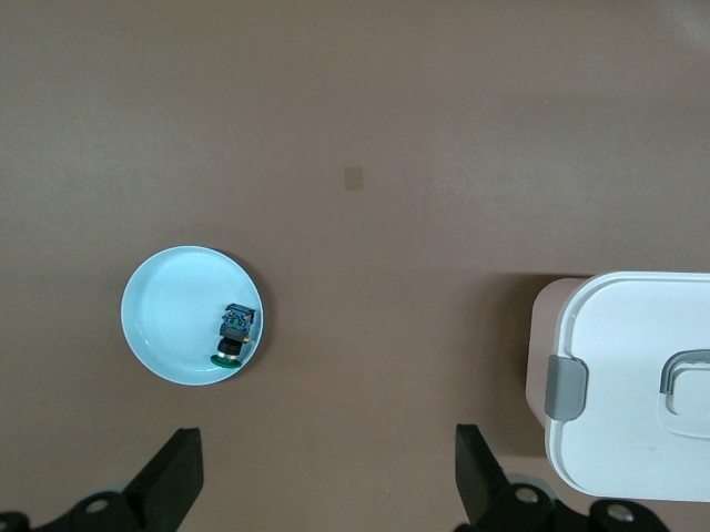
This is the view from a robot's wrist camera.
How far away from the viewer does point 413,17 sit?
The depth is 0.533 m.
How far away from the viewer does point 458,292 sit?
The depth is 0.573 m.
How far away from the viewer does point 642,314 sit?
The depth is 0.419 m.
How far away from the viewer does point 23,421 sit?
The depth is 0.592 m.
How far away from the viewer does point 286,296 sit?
The depth is 0.573 m.
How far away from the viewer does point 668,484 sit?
The depth is 0.441 m.
